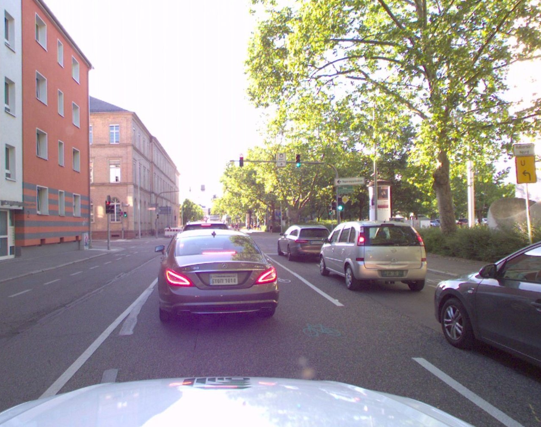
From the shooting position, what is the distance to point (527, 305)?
14.1 feet

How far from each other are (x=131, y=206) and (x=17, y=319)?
3801cm

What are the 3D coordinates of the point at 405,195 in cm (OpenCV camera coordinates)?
(1571, -211, 5361)

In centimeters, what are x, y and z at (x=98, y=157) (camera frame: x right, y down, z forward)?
(-1901, -602, 4244)

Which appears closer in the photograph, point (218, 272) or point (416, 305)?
point (218, 272)

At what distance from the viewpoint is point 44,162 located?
751 inches

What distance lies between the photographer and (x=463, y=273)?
18.3 feet

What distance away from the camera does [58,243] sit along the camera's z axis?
21.2 m

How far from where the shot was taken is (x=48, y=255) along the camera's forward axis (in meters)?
19.5

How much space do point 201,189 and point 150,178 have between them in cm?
1132

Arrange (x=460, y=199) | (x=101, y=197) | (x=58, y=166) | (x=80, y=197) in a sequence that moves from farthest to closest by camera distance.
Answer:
(x=460, y=199) → (x=101, y=197) → (x=80, y=197) → (x=58, y=166)

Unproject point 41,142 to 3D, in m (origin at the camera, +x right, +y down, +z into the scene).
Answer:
(-11.70, -3.57, 19.42)

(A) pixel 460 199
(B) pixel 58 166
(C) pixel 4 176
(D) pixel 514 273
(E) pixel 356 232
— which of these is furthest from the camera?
(A) pixel 460 199

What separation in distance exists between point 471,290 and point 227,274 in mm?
2986

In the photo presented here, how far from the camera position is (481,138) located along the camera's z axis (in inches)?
767

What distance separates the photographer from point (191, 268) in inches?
222

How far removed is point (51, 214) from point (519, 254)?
20.6 metres

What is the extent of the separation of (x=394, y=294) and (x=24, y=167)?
16095mm

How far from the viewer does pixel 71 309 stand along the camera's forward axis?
7.27m

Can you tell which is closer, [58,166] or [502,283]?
[502,283]

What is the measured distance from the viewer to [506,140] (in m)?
20.9

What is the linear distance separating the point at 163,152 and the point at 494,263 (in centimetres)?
6514
